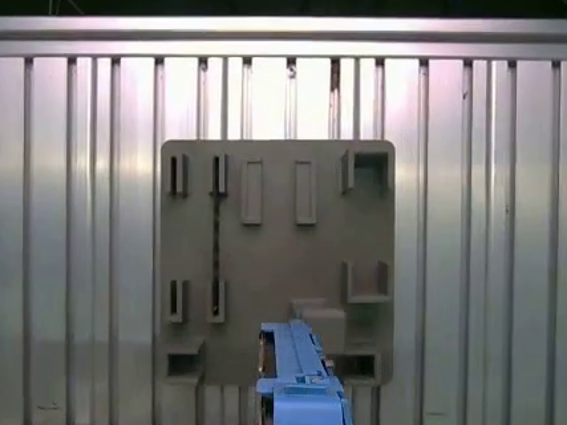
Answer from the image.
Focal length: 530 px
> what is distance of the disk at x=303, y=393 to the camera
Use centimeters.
Estimated at 13.8 cm.
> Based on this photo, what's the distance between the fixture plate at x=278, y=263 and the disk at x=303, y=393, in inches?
Roughly 13.0 in in a straight line.
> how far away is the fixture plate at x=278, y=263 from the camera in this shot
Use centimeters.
46.7 cm from the camera.
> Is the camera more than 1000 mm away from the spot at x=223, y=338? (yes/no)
No.
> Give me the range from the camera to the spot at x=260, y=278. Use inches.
Its depth is about 18.4 in.
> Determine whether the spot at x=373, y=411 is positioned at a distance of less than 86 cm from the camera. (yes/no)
Yes.
